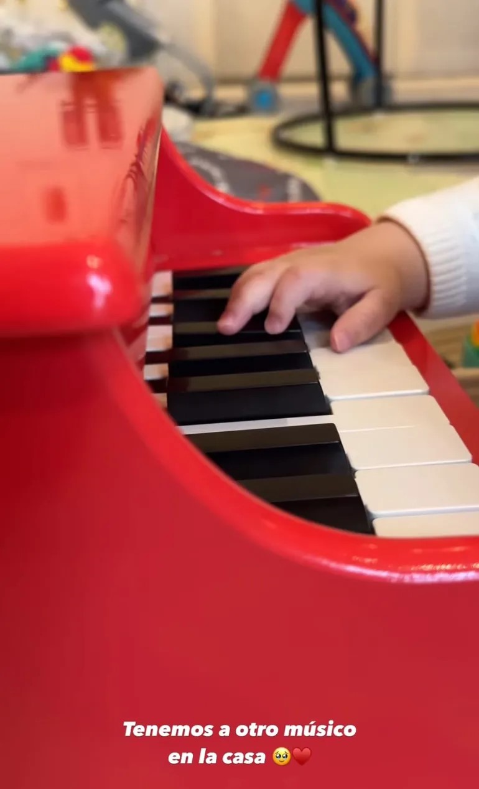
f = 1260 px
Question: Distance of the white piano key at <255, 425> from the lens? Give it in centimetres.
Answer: Approx. 47.7 centimetres.

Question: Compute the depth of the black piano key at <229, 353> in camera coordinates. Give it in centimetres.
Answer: Approx. 52.7 centimetres.

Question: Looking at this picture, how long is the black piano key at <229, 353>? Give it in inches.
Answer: Approx. 2.7 inches.

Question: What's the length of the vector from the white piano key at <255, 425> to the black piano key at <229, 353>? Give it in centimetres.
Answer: Approx. 5.8 centimetres.

